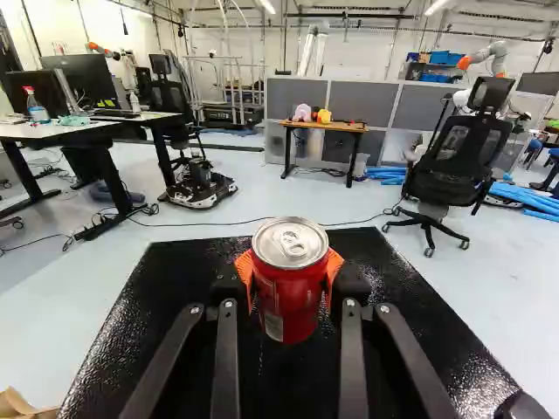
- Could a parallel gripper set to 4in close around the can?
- yep
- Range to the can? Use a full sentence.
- The distance from the camera to the can comes out to 5.9in.
